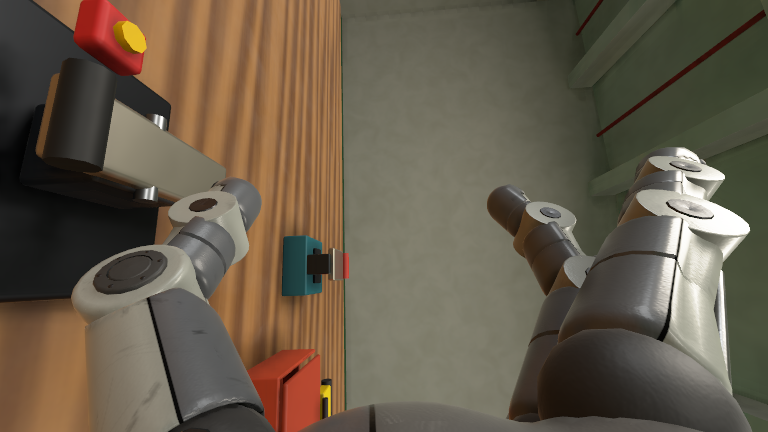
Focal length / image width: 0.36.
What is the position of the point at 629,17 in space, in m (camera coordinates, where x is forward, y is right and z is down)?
(3.902, 3.223, -2.606)

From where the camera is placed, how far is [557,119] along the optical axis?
5.26 metres

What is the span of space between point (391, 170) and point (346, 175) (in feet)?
2.64

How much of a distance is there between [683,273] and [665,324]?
0.02 metres

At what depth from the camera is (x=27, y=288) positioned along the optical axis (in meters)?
0.13

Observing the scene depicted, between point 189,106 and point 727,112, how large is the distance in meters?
4.36

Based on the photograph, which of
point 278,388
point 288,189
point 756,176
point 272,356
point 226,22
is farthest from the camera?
point 756,176

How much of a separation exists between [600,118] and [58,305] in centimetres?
656.0

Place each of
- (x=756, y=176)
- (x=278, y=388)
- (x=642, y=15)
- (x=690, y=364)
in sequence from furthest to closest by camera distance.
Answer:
(x=642, y=15) → (x=756, y=176) → (x=278, y=388) → (x=690, y=364)

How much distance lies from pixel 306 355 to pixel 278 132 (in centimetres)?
32.7

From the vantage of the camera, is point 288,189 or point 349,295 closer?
point 288,189

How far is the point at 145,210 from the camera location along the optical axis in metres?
0.20

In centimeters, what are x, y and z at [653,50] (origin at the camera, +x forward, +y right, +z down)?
(402.5, 364.9, -224.1)

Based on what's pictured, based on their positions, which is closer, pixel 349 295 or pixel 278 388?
pixel 278 388

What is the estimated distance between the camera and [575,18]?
5656mm

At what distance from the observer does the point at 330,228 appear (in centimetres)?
77.0

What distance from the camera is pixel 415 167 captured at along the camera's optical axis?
524.3 centimetres

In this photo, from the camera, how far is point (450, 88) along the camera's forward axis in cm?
551.9

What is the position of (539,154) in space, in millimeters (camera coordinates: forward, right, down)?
(5149, 2693, -1065)

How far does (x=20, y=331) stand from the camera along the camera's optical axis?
0.460 ft

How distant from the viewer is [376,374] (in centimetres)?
458.8

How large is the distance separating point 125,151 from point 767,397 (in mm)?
5157
